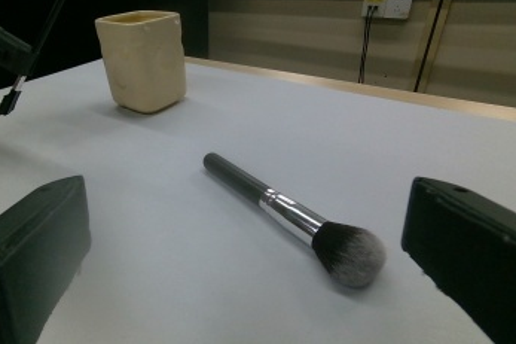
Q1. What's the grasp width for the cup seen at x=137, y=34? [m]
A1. That'd be about 0.095 meters.

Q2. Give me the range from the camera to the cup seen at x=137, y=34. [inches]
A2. Estimated at 13.9 inches.

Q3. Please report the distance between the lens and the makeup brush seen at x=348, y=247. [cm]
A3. The makeup brush seen at x=348, y=247 sits about 17.9 centimeters away.

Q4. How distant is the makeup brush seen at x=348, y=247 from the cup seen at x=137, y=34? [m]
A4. They're about 0.301 meters apart.

